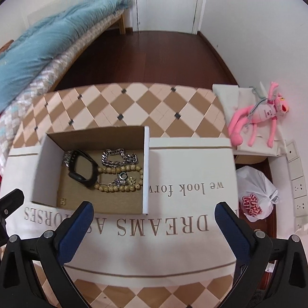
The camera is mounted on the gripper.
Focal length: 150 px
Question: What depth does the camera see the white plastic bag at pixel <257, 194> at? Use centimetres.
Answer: 49.9 centimetres

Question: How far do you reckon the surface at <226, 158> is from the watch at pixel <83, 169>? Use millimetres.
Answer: 273 millimetres

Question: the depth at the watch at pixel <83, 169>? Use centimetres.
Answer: 24.6 centimetres

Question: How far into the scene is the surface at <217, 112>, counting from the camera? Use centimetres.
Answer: 30.9 centimetres

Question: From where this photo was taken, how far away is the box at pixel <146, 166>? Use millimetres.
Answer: 178 millimetres

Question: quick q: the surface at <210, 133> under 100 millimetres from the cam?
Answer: Nope

